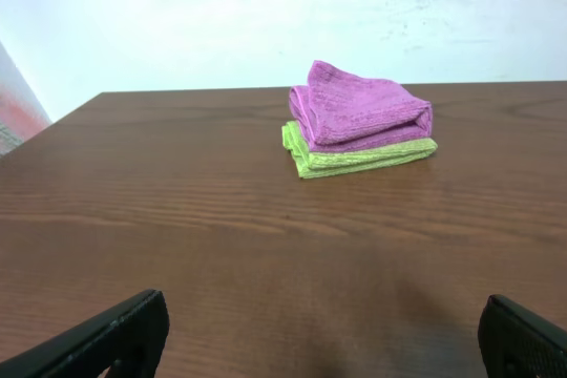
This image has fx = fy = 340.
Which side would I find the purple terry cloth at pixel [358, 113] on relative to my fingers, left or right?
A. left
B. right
B
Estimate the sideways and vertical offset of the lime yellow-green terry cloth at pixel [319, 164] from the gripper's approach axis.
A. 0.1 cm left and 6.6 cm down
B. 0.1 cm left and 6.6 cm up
A
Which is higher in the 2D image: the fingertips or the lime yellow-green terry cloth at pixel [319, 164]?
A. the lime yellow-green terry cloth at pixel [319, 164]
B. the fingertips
A
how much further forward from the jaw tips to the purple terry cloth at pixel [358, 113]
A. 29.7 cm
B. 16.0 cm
A
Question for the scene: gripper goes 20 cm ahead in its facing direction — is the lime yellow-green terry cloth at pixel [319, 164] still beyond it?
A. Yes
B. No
A
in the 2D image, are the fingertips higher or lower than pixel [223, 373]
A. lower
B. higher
B
